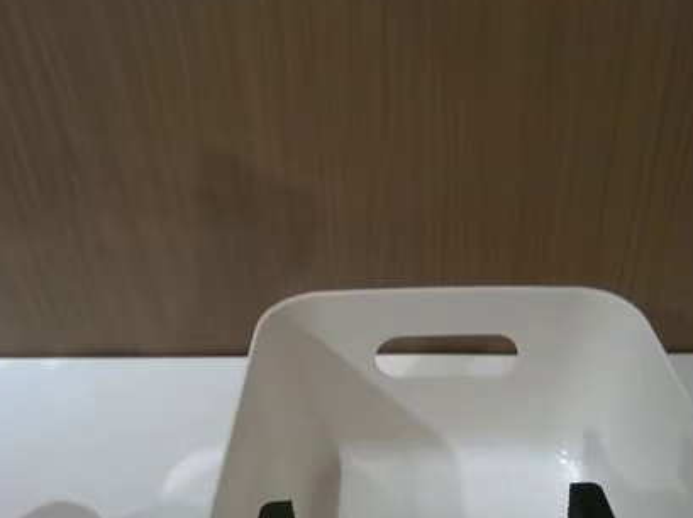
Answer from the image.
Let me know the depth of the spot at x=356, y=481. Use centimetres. Somewhere near 38.8 centimetres.
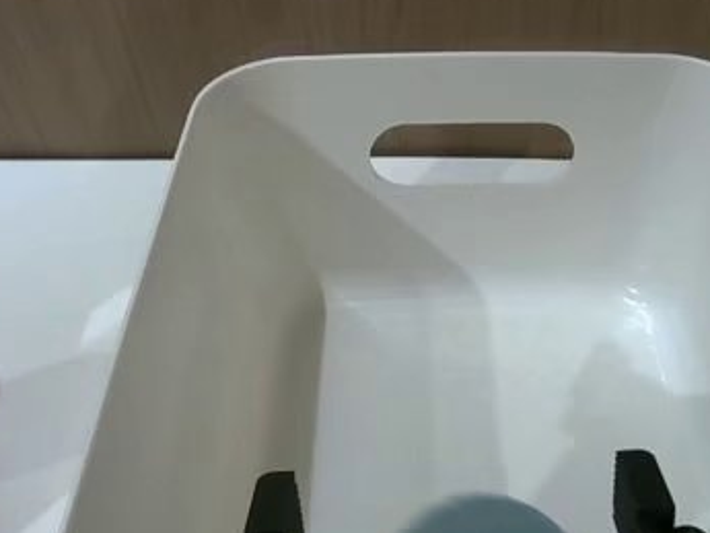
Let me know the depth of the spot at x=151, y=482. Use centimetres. Somewhere near 21.8 centimetres.
